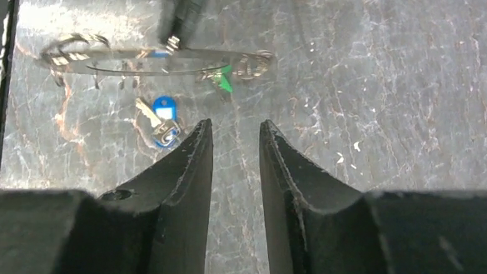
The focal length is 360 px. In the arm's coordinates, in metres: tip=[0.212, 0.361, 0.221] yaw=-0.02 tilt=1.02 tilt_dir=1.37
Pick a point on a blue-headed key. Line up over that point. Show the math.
Blue-headed key: pixel (164, 113)
Going straight down, the gripper lands at: (179, 124)
Offset right in the image ~ -0.015 m
Offset up in the image ~ 0.011 m
Image right, in the arm's axes = (cos(yaw), sin(yaw)) = (cos(-0.02), sin(-0.02)) = (1.000, -0.020)
Image up, in the arm's axes = (-sin(yaw), cos(yaw)) = (0.020, 1.000)
Move = offset right * image right + offset up * image up = -0.015 * (1.000, -0.020) + 0.011 * (0.020, 1.000) = (-0.015, 0.011) m
Target = tip + move = (0.212, 0.361) + (-0.015, 0.011) = (0.197, 0.372) m
Length of the move = sqrt((-0.015)**2 + 0.011**2) = 0.019 m
Lined up to begin with (within 0.02 m)? 0.019 < 0.02, so yes
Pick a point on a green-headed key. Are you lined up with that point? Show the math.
Green-headed key: pixel (225, 82)
Going straight down, the gripper lands at: (179, 124)
Offset right in the image ~ 0.045 m
Offset up in the image ~ 0.042 m
Image right, in the arm's axes = (cos(yaw), sin(yaw)) = (cos(-0.02), sin(-0.02)) = (1.000, -0.020)
Image up, in the arm's axes = (-sin(yaw), cos(yaw)) = (0.020, 1.000)
Move = offset right * image right + offset up * image up = 0.045 * (1.000, -0.020) + 0.042 * (0.020, 1.000) = (0.046, 0.041) m
Target = tip + move = (0.212, 0.361) + (0.046, 0.041) = (0.258, 0.402) m
Length of the move = sqrt(0.046**2 + 0.041**2) = 0.062 m
Lined up (within 0.02 m)? 0.062 >= 0.02, so no
